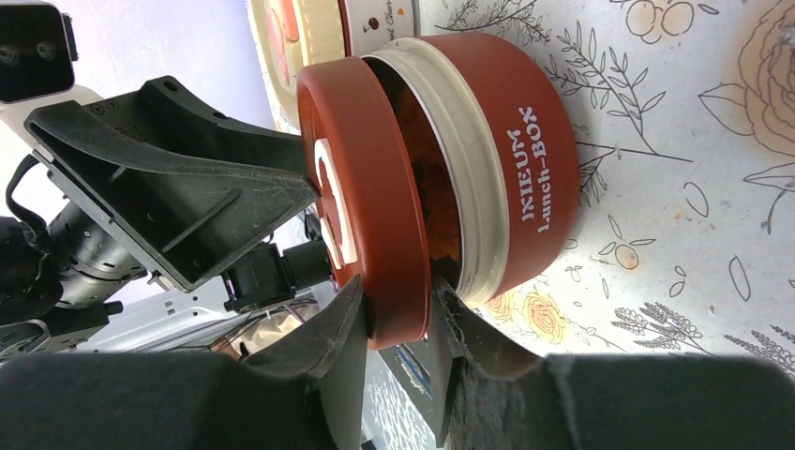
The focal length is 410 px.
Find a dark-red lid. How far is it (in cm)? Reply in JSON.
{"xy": [370, 187], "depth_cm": 11.4}
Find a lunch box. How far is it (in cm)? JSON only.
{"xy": [534, 187], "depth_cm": 13.2}
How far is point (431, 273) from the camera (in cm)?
13.5
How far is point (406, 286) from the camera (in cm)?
12.2
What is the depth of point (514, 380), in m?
0.043
